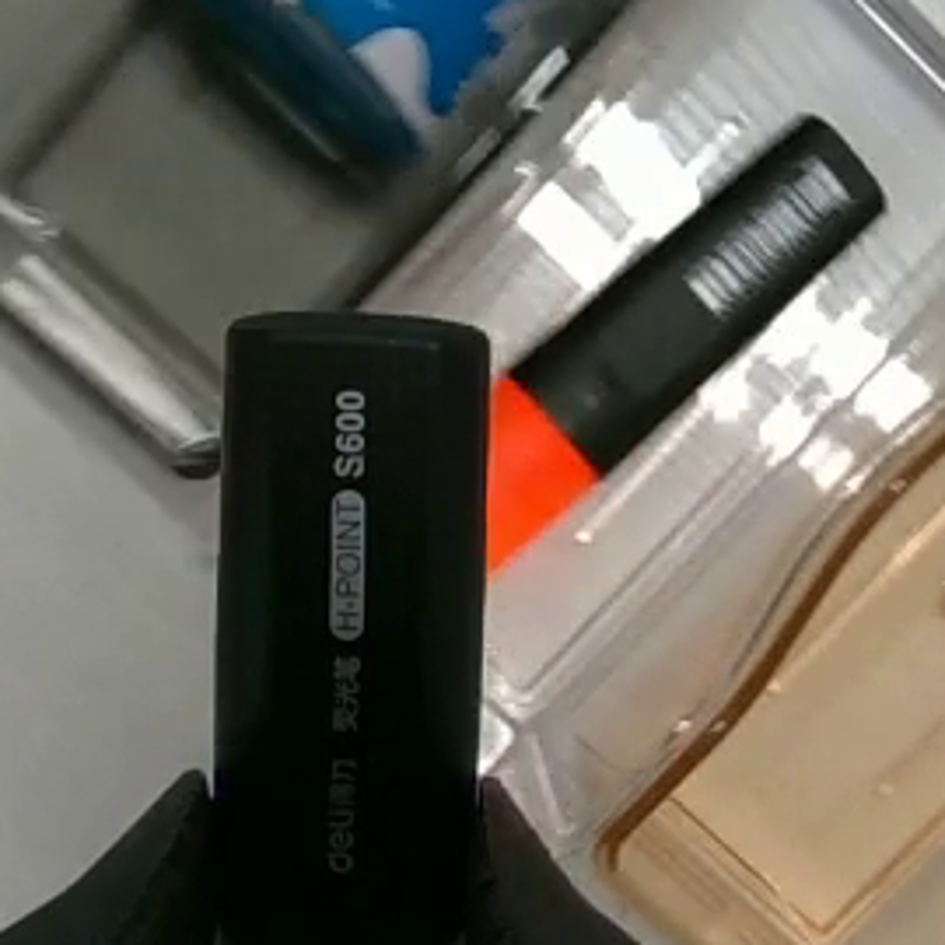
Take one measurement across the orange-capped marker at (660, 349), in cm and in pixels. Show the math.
True span ≈ 2.4 cm
Edge pixels: (607, 289), (696, 388)
Span in pixels = √((696 - 607)² + (388 - 289)²) = 133 px
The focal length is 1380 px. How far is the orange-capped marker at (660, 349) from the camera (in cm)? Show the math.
Distance = focal length × true span / span in pixels = 1380 × 2.4 / 133 = 24.9 cm
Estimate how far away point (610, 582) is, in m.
0.275
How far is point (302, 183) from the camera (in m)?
0.260
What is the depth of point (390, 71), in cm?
20.3
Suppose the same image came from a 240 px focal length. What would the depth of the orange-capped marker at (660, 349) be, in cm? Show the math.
Distance = focal length × true span / span in pixels = 240 × 2.4 / 133 = 4.3 cm
